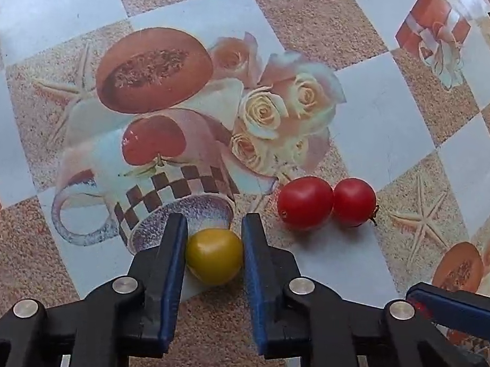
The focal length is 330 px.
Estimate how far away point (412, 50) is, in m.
0.173
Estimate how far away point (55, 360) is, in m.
0.064
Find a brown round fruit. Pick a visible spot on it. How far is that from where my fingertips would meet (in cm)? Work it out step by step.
Where the fingertips would meet: at (214, 224), depth ≈ 13.1 cm
Brown round fruit: at (153, 69), depth ≈ 14.3 cm
Ahead = object depth - fingertip depth = 14.3 - 13.1 = 1.2 cm
Right of the fingertips ≈ -2.7 cm
Down from the fingertips ≈ -6.6 cm
Straight-line distance = √(ahead² + right² + down²) = √(1.2² + (-2.7)² + (-6.6)²) = 7.2 cm
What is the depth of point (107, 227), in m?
0.123
